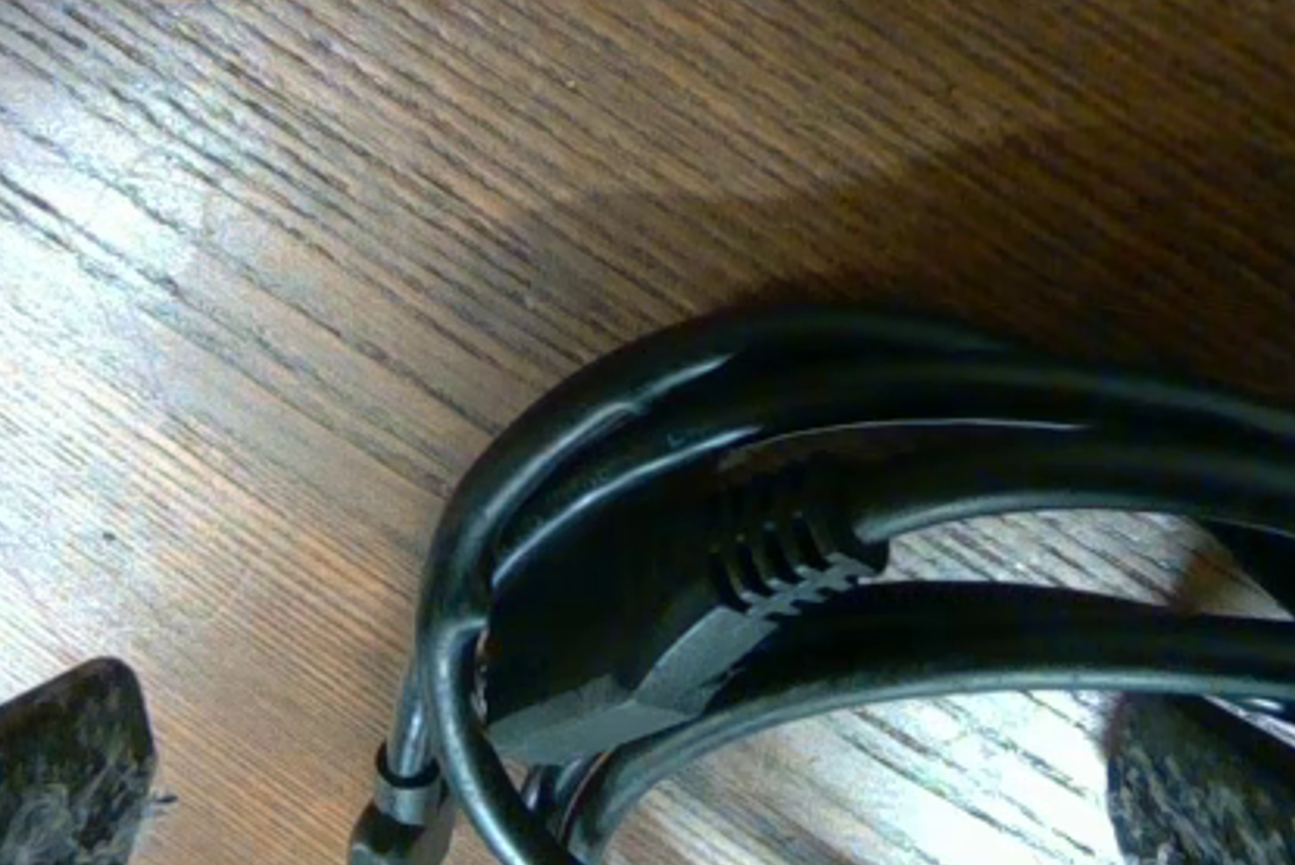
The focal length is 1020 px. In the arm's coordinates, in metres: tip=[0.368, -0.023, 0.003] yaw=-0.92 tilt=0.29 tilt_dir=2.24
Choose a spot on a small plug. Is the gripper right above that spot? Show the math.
Small plug: pixel (397, 844)
Spot straight below the gripper: (645, 726)
Offset right in the picture ≈ -0.035 m
Offset up in the picture ≈ -0.038 m
Picture right, in the arm's axes = (cos(yaw), sin(yaw)) = (cos(-0.92), sin(-0.92)) = (0.606, -0.796)
Picture up, in the arm's axes = (-sin(yaw), cos(yaw)) = (0.796, 0.606)
Move = offset right × picture right + offset up × picture up = -0.035 × (0.606, -0.796) + (-0.038) × (0.796, 0.606) = (-0.051, 0.005) m
Target = tip + move = (0.368, -0.023) + (-0.051, 0.005) = (0.317, -0.018) m
Length of the move = √((-0.051)² + 0.005²) = 0.051 m
Lined up (within 0.02 m)? 0.051 ≥ 0.02, so no
